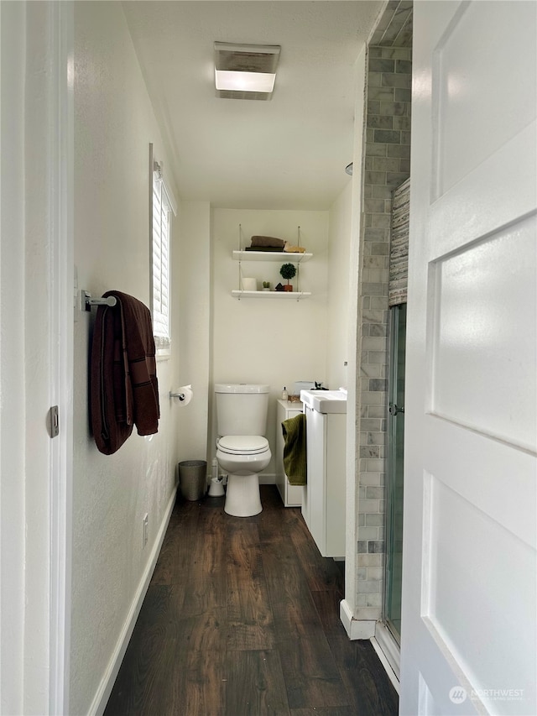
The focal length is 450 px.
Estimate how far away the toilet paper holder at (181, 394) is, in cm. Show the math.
Edge pixels: (169, 394), (193, 394)
True size ~ 16.1 cm
Apparent size = 193 - 169 = 24 px
Distance = focal length * true size / apparent size = 450 * 16.1 / 24 = 301.9 cm
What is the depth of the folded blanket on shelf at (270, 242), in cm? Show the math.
Edge pixels: (250, 240), (285, 243)
True size ~ 27.8 cm
Apparent size = sqrt((285 - 250)**2 + (243 - 240)**2) = 35 px
Distance = focal length * true size / apparent size = 450 * 27.8 / 35 = 357.4 cm
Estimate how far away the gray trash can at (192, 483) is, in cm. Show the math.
Edge pixels: (192, 460), (192, 502)
True size ~ 31.8 cm
Apparent size = 502 - 460 = 42 px
Distance = focal length * true size / apparent size = 450 * 31.8 / 42 = 340.7 cm
